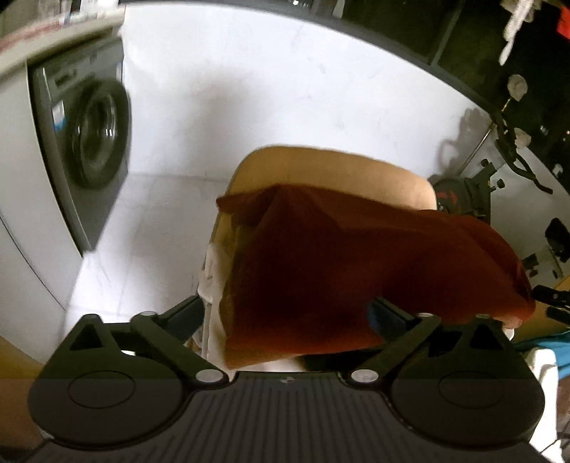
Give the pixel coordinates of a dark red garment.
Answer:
[338,260]

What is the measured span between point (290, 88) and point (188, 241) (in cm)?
88.1

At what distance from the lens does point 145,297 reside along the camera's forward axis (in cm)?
91.8

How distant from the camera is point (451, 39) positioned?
996 millimetres

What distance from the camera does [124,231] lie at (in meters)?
1.061

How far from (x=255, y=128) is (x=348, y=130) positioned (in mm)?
513

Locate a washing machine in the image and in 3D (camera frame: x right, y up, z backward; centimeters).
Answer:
(89, 139), at (-72.1, 34.9, -74.0)

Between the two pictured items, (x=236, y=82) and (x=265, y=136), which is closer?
(x=236, y=82)

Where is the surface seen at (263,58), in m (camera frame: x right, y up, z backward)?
(-0.102, 0.809, -1.035)

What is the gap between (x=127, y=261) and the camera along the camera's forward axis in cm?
97.8

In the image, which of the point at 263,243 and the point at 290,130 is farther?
the point at 290,130

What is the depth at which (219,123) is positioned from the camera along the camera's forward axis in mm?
1258

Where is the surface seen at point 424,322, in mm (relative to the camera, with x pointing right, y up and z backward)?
(53, -34, -87)

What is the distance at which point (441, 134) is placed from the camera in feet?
4.600

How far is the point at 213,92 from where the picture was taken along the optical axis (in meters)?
1.126

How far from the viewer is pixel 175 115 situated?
1173 mm

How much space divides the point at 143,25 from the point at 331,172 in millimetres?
1190

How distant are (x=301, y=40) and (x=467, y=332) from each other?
4.252 feet

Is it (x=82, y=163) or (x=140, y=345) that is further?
(x=82, y=163)
